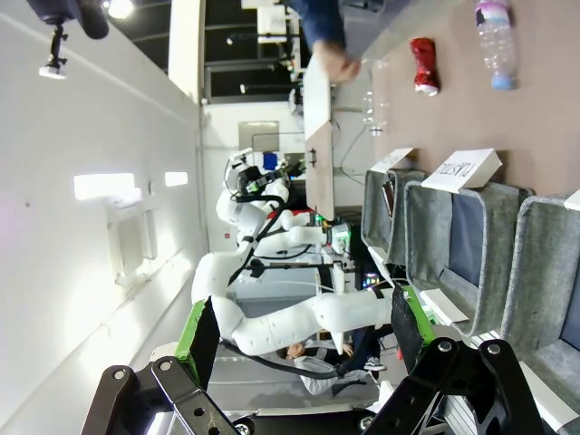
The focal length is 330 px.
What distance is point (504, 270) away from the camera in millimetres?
365

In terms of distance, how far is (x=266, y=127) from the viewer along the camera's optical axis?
16.434 ft

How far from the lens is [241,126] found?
5022 millimetres

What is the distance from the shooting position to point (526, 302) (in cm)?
30.2

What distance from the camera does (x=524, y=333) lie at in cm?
30.7

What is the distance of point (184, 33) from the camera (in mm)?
4345

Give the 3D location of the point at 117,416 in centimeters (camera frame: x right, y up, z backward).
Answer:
(-4.7, -5.4, -7.5)

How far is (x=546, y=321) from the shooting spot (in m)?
0.299

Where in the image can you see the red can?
(421, 66)

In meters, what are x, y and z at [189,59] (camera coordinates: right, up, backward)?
(-1.419, 2.528, -4.446)

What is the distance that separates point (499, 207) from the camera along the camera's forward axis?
1.151ft
